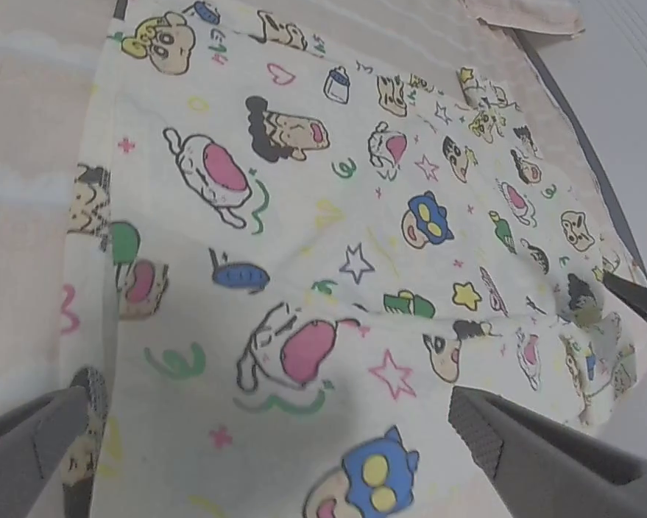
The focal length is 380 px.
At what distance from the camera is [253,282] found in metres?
0.135

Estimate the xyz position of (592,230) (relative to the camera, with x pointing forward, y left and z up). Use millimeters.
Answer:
(437, -341, 27)

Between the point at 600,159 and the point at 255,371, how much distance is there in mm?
989

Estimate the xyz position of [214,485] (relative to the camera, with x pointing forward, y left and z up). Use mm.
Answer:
(114, 33, -76)

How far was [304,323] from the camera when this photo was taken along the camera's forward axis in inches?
5.91

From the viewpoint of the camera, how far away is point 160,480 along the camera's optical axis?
0.348 ft

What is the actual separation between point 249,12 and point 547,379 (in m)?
0.363

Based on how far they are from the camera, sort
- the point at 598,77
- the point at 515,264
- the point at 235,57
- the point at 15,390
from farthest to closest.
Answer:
the point at 598,77 > the point at 515,264 > the point at 235,57 > the point at 15,390

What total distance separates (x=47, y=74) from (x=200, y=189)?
95 mm

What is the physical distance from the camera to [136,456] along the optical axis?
0.348 feet

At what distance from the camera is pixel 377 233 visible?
0.784ft

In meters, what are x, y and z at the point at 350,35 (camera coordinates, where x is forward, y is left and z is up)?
(0.321, -0.030, 0.206)

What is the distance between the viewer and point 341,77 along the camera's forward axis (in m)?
0.275

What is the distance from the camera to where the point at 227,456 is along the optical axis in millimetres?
120

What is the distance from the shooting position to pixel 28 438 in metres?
0.061

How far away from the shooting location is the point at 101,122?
14.6 cm

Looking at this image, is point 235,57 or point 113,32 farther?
point 235,57

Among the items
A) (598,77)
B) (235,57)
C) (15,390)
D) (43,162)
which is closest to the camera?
(15,390)

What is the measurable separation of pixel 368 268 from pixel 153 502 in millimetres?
159

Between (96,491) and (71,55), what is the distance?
189mm

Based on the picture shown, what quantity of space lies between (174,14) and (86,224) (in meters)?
0.144

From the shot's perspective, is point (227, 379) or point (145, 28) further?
point (145, 28)

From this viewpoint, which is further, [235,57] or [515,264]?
[515,264]
